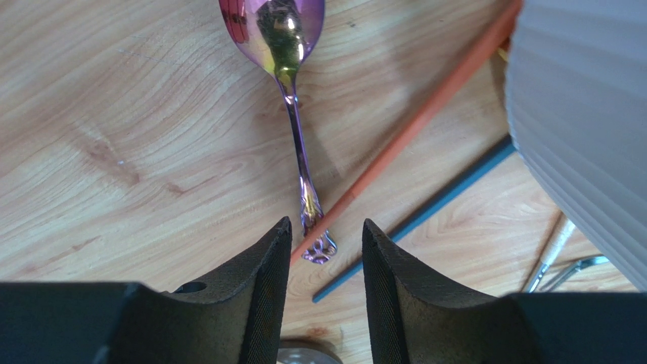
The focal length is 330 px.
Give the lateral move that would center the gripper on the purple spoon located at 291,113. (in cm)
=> left: 1.5 cm
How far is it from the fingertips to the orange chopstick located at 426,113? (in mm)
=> about 67 mm
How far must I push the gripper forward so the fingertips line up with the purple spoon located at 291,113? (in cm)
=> about 2.8 cm
